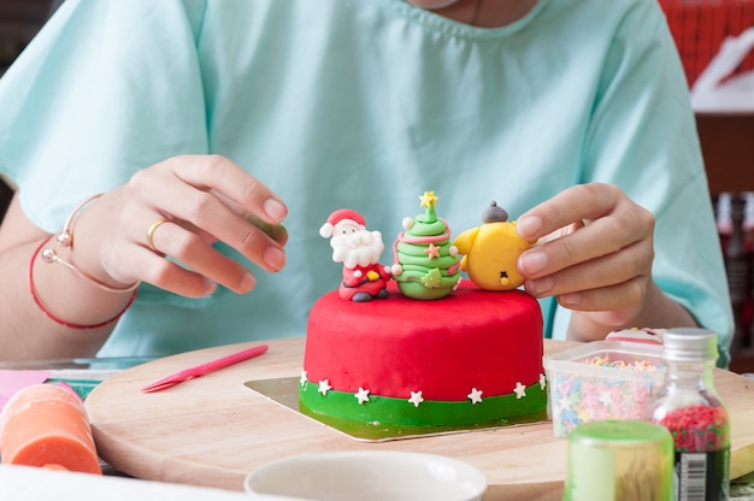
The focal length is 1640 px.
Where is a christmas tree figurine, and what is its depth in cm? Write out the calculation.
Position in the image: (425, 255)
Endpoints: (425, 192), (425, 299)
Span in pixels = 299 - 192 = 107 px
True span ≈ 5.6 cm
Depth = focal length · true span / span in pixels = 1640 · 5.6 / 107 = 85.8 cm
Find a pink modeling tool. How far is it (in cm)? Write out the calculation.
Position in the image: (205, 369)
Endpoints: (142, 390), (266, 347)
Span in pixels = √((266 - 142)² + (390 - 347)²) = 131 px
True span ≈ 7.3 cm
Depth = focal length · true span / span in pixels = 1640 · 7.3 / 131 = 91.4 cm
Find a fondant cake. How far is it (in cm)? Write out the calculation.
Position in the image: (419, 336)
Endpoints: (313, 307), (542, 370)
Span in pixels = √((542 - 313)² + (370 - 307)²) = 238 px
True span ≈ 12.1 cm
Depth = focal length · true span / span in pixels = 1640 · 12.1 / 238 = 83.4 cm
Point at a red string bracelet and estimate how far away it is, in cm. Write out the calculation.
Position in the image: (51, 314)
Endpoints: (28, 276), (110, 323)
Span in pixels = √((110 - 28)² + (323 - 276)²) = 95 px
True span ≈ 5.8 cm
Depth = focal length · true span / span in pixels = 1640 · 5.8 / 95 = 100.1 cm
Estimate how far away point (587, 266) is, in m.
0.898
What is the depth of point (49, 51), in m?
1.061
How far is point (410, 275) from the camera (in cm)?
86.1
